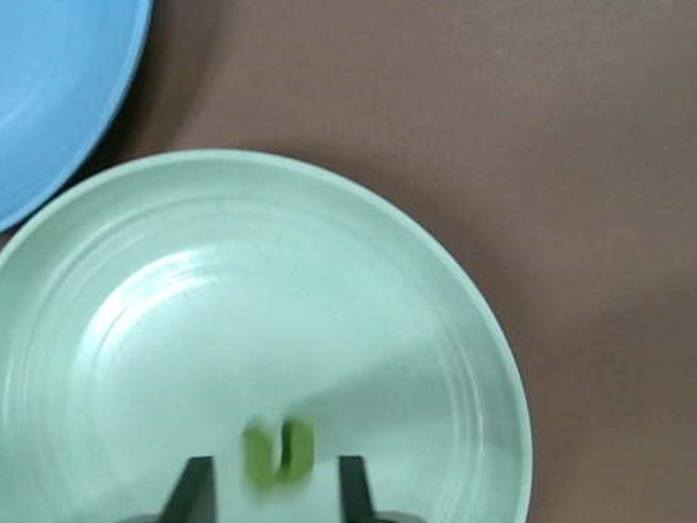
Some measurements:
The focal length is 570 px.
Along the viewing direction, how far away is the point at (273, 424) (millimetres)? 205
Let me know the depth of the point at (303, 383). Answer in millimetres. 203
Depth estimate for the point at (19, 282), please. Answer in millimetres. 191
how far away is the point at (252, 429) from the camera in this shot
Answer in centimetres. 20.4
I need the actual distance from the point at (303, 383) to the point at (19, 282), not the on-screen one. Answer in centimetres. 10.6
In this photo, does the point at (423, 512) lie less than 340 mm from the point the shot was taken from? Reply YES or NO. YES
